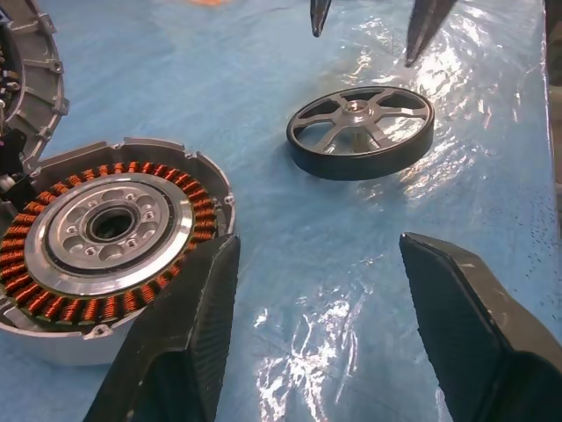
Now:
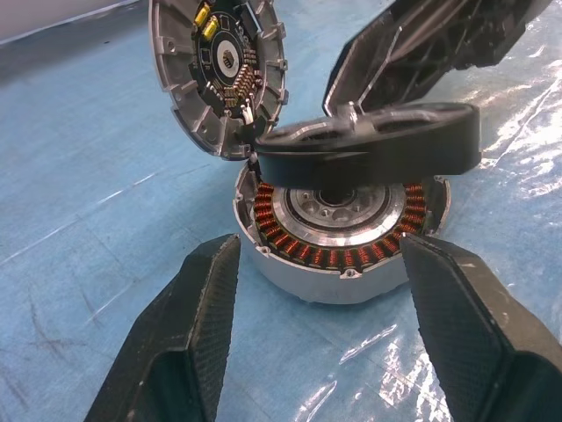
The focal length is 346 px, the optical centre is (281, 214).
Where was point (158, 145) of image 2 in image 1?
out of view
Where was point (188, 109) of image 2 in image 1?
out of view
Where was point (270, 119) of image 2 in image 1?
[38, 133]
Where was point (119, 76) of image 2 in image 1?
out of view
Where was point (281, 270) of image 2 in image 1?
[16, 335]
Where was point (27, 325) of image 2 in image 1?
out of view
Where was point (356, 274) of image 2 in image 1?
[107, 331]
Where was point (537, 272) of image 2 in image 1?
[340, 288]
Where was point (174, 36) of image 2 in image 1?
out of view
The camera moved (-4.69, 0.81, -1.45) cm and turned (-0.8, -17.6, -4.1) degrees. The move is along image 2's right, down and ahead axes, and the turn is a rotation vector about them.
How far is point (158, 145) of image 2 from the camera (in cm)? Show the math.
Same point in image 1: out of view, so can't triangulate
Depth ~ 25.3 cm
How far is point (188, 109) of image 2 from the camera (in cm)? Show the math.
Same point in image 1: out of view, so can't triangulate
Depth ~ 13.0 cm
